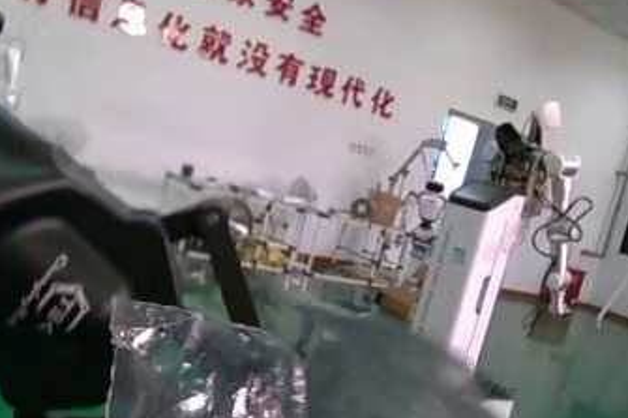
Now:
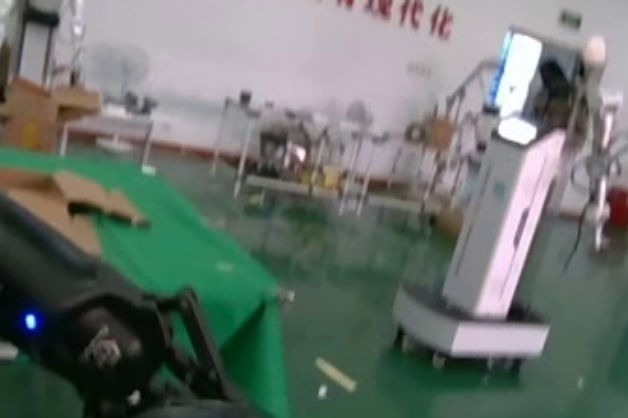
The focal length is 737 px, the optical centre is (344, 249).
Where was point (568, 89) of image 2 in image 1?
[525, 152]
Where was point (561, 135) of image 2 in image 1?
[520, 199]
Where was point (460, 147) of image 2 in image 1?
[404, 223]
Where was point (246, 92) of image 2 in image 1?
[188, 166]
